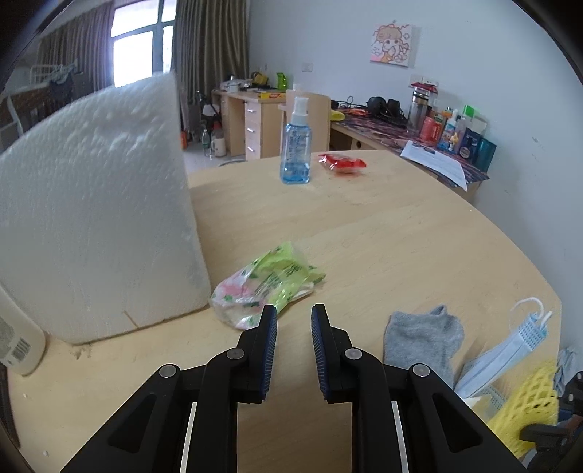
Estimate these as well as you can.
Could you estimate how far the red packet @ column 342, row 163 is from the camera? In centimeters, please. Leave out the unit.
35.7
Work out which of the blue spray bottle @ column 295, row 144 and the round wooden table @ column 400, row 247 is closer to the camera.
round wooden table
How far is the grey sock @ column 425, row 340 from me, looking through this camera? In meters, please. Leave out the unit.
0.146
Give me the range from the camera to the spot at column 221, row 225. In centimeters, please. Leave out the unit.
24.8
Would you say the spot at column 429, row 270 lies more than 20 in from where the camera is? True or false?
false
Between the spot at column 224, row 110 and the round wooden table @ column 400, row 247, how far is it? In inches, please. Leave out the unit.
98.6
